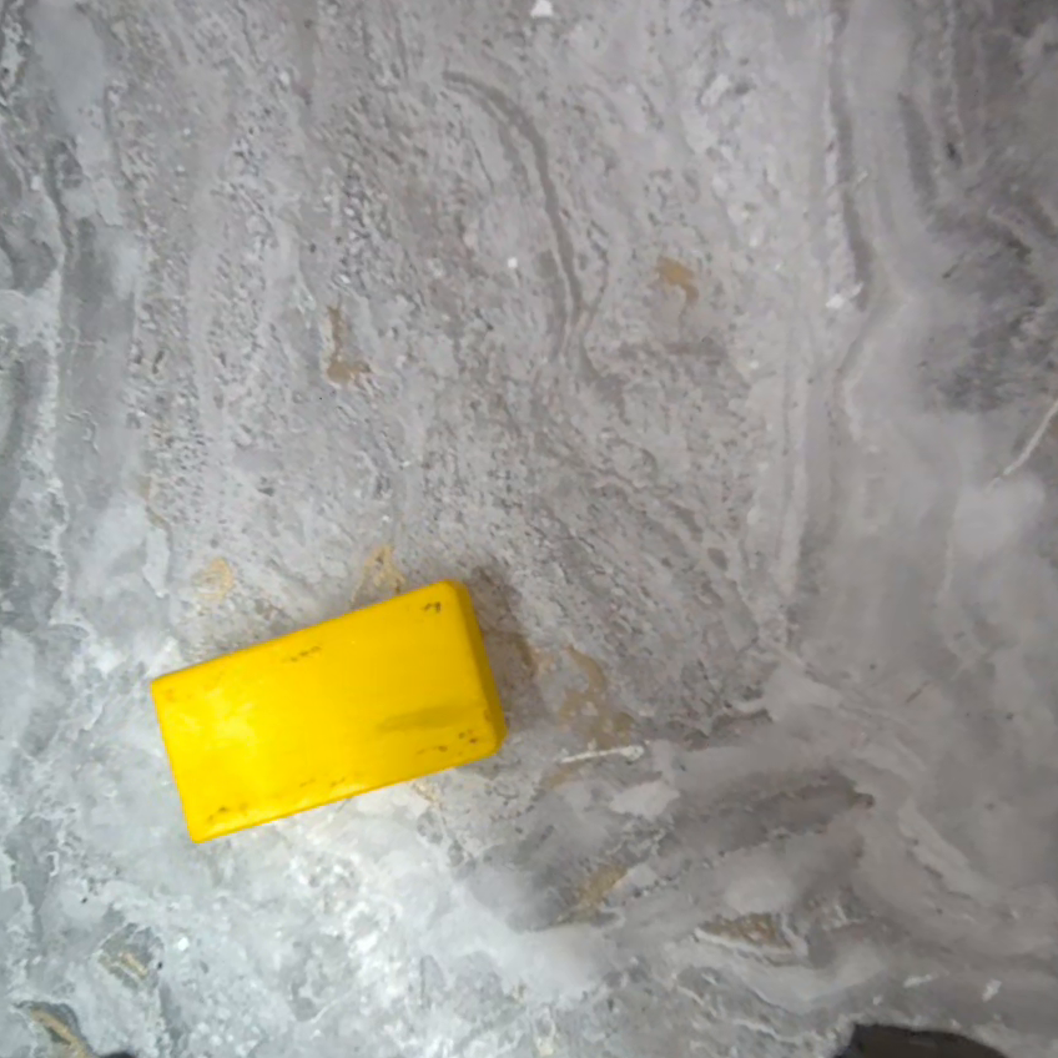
1. Give the depth of the yellow block relative to the camera.
~14.6cm
2. What is the maximum extent of the yellow block?
~6.1cm
